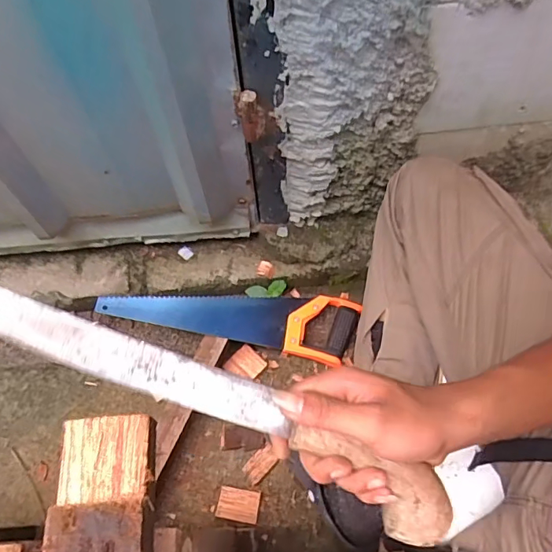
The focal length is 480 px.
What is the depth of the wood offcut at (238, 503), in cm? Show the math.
Edge pixels: (217, 502), (259, 508)
Physical span ≈ 6.4 cm
Span in the image = √((259 − 217)² + (508 − 502)²) = 42 px
Distance = focal length × physical span ÷ span in the image = 480 × 6.4 ÷ 42 = 73.1 cm
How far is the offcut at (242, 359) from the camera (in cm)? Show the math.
Edge pixels: (252, 347), (228, 371)
Physical span ≈ 5.7 cm
Span in the image = √((252 − 228)² + (371 − 347)²) = 34 px
Distance = focal length × physical span ÷ span in the image = 480 × 5.7 ÷ 34 = 80.5 cm
